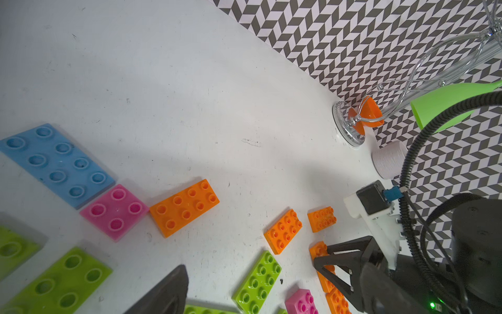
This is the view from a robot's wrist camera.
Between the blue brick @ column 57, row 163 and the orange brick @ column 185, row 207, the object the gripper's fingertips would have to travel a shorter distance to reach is the orange brick.
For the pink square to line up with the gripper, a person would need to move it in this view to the right.
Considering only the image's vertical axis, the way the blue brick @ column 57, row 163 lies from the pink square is up.
